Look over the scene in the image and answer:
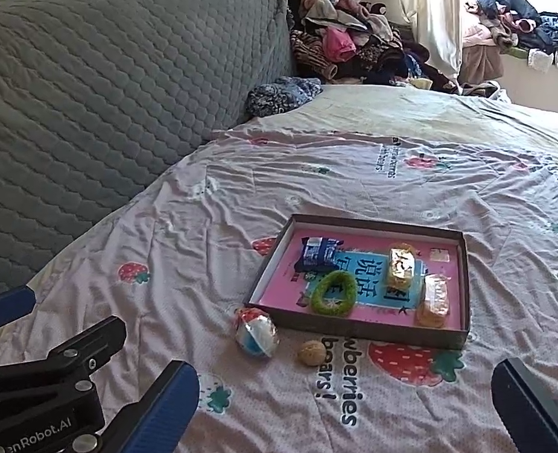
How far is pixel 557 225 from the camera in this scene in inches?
23.28

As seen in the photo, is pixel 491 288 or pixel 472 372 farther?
pixel 491 288

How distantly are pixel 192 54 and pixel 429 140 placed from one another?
2.660 feet

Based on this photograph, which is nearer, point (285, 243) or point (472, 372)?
point (472, 372)

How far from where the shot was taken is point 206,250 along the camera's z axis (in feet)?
2.169

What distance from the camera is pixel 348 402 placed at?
376 mm

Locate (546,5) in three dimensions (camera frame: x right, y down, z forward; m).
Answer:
(2.211, -2.077, 2.209)

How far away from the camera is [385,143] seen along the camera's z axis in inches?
38.69

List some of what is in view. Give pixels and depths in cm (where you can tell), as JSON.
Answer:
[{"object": "green ring", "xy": [333, 293]}, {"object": "shallow pink-bottomed tray", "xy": [264, 284], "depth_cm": 55.7}, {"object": "blue packet", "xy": [318, 254], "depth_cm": 57.8}, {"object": "walnut", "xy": [312, 353], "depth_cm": 43.3}]

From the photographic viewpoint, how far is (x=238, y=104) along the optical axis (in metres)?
1.366

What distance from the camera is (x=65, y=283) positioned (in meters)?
0.579

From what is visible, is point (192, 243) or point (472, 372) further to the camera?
point (192, 243)

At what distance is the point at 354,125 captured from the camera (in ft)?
3.845

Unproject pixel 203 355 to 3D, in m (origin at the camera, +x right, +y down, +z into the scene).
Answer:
(-0.102, 0.164, 0.455)

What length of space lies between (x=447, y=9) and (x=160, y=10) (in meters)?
2.025

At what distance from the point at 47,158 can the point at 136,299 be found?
40.9cm

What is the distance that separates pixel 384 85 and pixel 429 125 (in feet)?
2.156

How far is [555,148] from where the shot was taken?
0.962m
